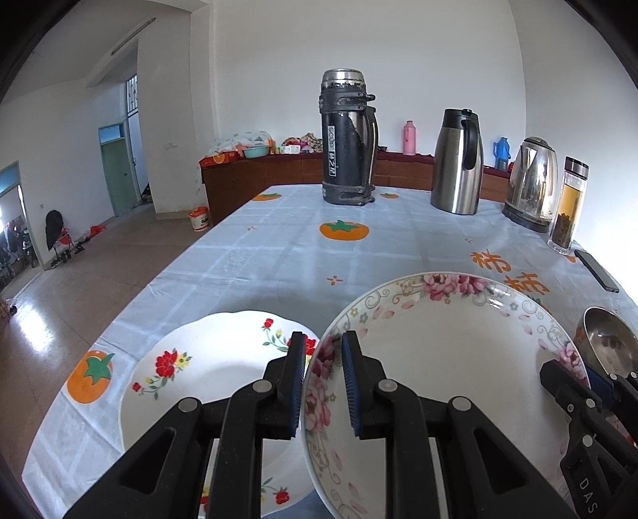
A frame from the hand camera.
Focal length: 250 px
how far is the spot at pixel x=410, y=81 from the red-flower plate at x=207, y=379 in real life
A) 3969 mm
B) 2729 mm
=> B
Find which of the red-flower plate at x=207, y=379 and the pink-floral bowl at x=447, y=359 lies farther from the camera.
A) the pink-floral bowl
B) the red-flower plate
=> B
The spot at pixel x=131, y=163 and the spot at pixel x=176, y=197: which one is nearer to the camera?
A) the spot at pixel x=176, y=197
B) the spot at pixel x=131, y=163
=> A
